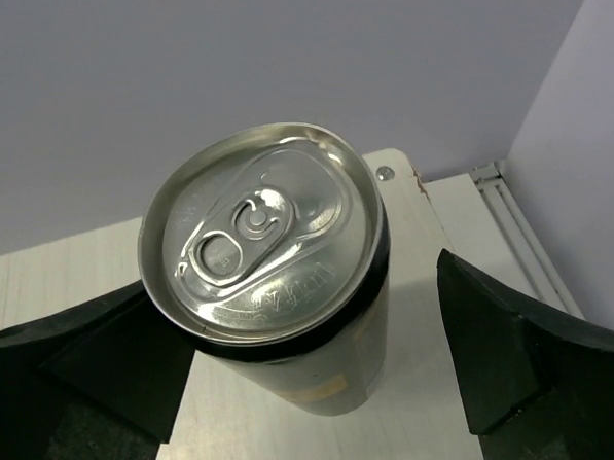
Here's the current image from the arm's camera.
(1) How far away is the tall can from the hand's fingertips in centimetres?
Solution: 6.4 cm
